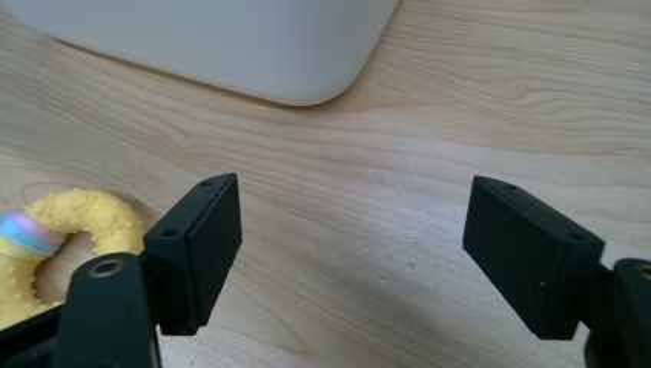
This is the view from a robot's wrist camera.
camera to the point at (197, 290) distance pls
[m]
0.071 m
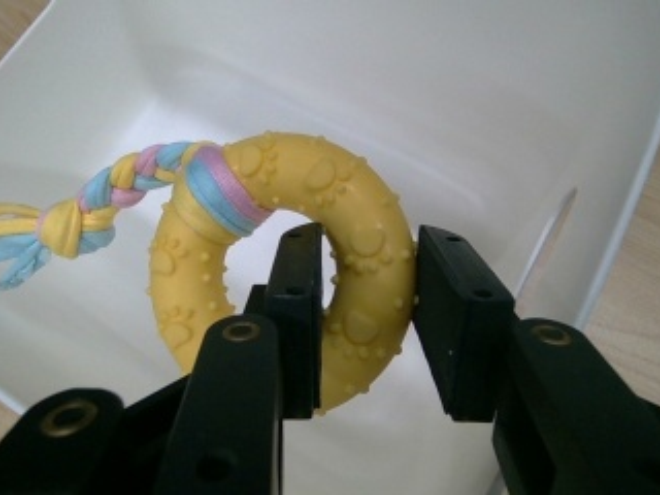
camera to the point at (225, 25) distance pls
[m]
0.266 m
